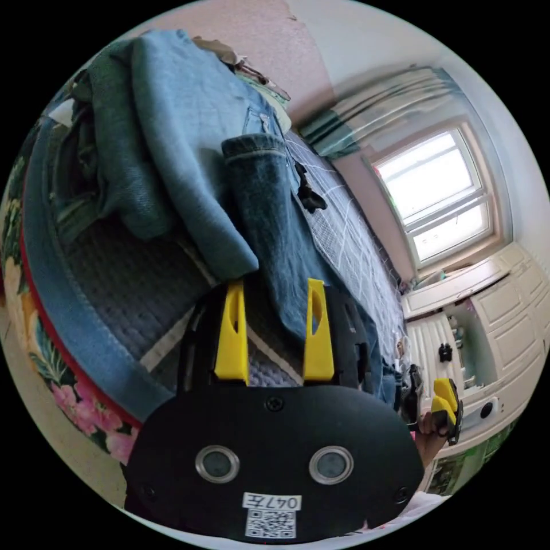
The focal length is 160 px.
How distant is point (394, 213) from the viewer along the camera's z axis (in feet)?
5.05

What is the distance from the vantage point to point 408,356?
81.6cm

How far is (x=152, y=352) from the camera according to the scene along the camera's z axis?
0.290ft

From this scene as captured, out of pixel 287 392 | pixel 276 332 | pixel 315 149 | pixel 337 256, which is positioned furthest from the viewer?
pixel 315 149

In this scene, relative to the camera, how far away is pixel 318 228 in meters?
0.46

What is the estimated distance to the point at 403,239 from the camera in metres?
1.67

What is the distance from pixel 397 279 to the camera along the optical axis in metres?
1.95

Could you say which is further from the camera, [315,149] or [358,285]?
[315,149]

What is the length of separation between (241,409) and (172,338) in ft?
0.30

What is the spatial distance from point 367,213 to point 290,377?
2.08 m

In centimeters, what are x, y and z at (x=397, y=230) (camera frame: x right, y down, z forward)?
(149.8, -60.8, 164.9)

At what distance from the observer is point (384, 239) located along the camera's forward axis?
1788 mm

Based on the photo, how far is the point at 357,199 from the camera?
1.67m

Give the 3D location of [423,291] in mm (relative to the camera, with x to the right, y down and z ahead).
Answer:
(1897, 170, 1595)

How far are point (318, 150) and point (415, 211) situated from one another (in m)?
1.54

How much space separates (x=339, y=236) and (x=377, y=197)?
155.9 centimetres

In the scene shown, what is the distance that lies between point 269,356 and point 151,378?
0.13 meters

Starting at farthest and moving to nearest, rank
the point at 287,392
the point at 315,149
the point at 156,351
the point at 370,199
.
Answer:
the point at 370,199 > the point at 315,149 > the point at 156,351 > the point at 287,392

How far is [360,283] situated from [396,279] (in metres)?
1.88

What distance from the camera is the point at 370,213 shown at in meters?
1.69

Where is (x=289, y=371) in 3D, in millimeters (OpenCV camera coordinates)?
(15, 121, 191)

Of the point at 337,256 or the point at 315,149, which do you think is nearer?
the point at 337,256

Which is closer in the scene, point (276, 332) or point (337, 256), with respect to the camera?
point (276, 332)
